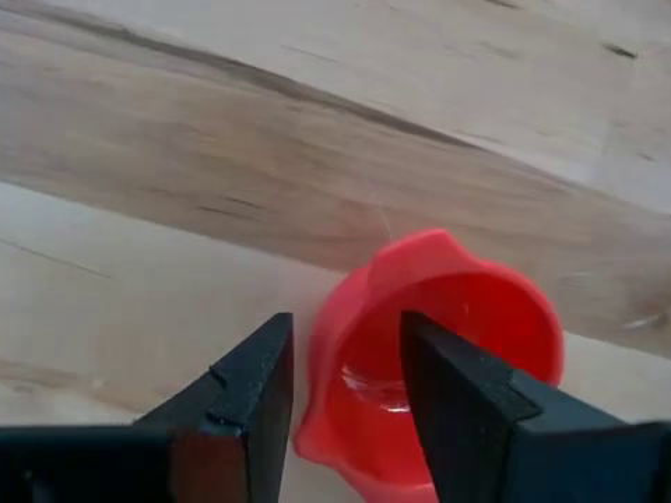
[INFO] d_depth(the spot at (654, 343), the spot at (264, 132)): 4.3 centimeters
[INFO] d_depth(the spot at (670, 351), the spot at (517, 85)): 3.2 centimeters
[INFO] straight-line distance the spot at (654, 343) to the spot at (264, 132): 14.8 centimeters
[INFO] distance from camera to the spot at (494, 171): 13.3 centimeters
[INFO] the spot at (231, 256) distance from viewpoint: 12.1 centimeters
